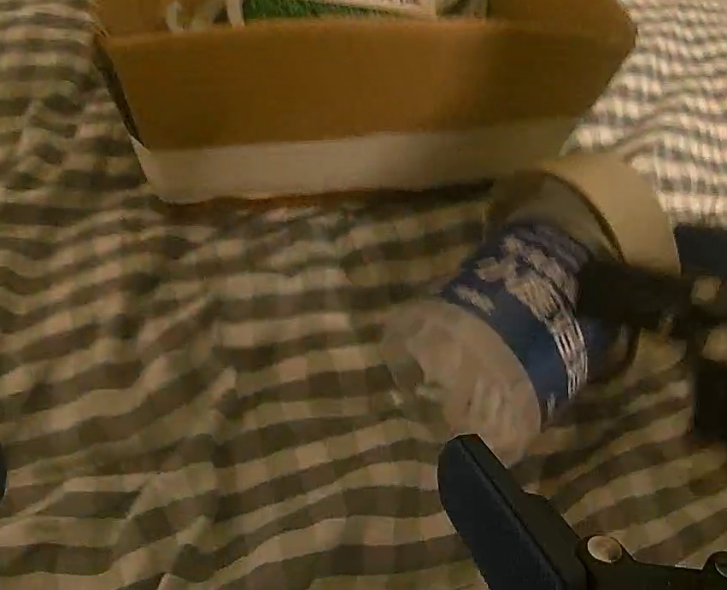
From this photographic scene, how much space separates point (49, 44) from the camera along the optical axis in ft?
0.677

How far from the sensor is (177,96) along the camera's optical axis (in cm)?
14.1

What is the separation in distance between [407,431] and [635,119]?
0.768 ft

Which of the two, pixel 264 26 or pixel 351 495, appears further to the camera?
pixel 351 495

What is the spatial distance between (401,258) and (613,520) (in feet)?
0.416

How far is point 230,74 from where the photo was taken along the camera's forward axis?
139 millimetres

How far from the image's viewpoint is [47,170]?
0.193m

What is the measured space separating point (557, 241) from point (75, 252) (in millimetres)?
174

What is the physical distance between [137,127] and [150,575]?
0.137 metres

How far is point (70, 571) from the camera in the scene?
0.118 meters

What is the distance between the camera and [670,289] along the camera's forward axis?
0.140m

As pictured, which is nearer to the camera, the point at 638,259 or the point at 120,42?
the point at 120,42

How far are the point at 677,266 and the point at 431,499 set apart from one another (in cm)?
10.9

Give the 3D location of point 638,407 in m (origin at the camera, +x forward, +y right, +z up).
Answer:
(0.180, 0.108, -0.042)

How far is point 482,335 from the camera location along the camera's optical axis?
0.487 ft

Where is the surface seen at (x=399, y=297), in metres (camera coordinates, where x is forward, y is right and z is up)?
(0.201, 0.014, -0.001)

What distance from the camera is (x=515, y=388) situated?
0.145 m

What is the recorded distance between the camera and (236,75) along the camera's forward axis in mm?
140

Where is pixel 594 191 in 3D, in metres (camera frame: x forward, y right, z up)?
(0.157, 0.076, 0.032)

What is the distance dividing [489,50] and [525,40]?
0.52 inches

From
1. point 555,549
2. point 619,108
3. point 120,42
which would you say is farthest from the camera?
point 619,108

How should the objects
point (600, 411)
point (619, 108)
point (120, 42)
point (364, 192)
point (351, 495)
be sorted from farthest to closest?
point (619, 108) → point (364, 192) → point (600, 411) → point (351, 495) → point (120, 42)

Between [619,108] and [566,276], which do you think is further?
[619,108]
